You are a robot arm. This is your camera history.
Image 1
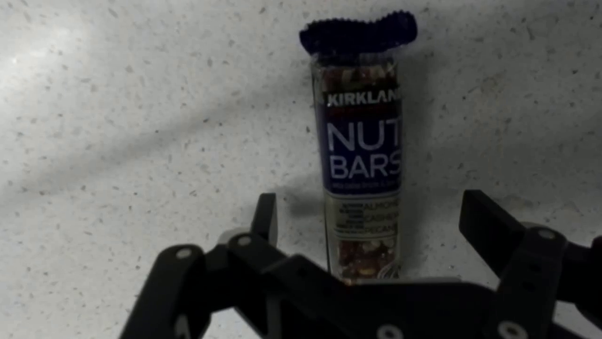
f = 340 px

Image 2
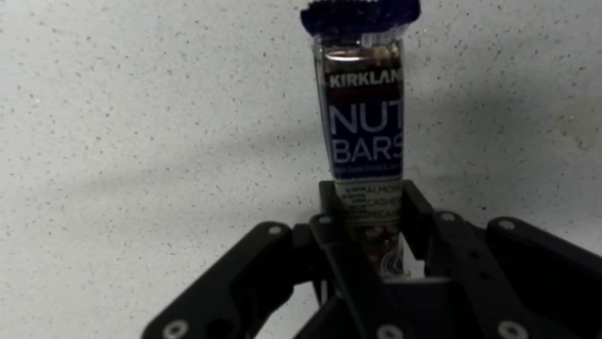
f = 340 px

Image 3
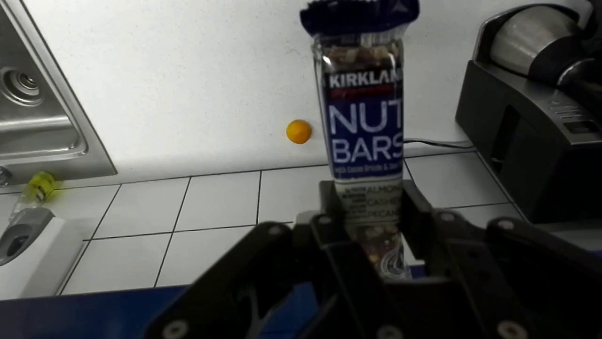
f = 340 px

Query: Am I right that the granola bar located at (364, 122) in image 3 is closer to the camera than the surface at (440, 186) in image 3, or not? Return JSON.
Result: {"result": true}
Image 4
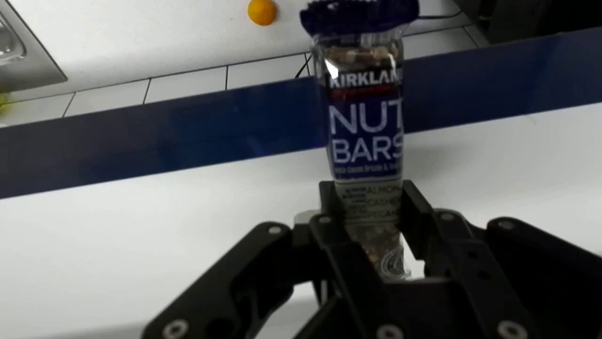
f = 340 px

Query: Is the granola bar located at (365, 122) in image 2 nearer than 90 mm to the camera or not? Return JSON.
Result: {"result": false}
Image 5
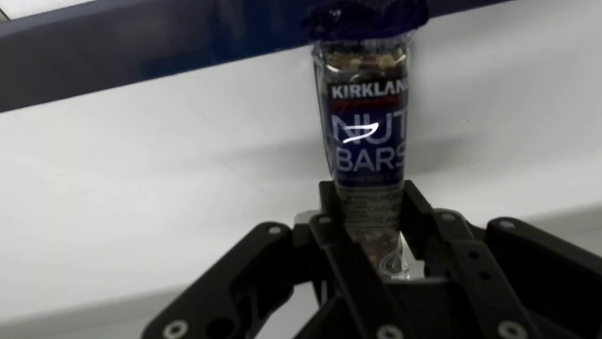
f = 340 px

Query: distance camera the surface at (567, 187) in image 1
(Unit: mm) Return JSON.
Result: {"result_mm": 161}
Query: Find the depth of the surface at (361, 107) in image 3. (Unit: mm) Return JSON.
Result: {"result_mm": 137}
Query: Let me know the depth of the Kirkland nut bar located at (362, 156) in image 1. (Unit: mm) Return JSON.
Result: {"result_mm": 138}
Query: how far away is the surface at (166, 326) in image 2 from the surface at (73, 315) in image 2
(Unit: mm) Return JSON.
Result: {"result_mm": 307}
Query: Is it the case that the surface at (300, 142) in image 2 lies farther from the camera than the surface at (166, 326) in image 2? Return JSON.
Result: {"result": true}
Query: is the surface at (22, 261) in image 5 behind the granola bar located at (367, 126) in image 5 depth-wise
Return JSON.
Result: {"result": true}
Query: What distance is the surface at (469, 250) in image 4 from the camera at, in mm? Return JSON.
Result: {"result_mm": 99}
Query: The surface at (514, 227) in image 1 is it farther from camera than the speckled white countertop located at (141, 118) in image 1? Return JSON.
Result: {"result": false}
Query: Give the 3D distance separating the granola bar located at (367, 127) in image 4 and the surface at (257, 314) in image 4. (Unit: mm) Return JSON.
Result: {"result_mm": 80}
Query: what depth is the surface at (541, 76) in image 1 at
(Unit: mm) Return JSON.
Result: {"result_mm": 142}
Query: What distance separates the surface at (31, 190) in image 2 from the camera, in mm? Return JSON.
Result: {"result_mm": 263}
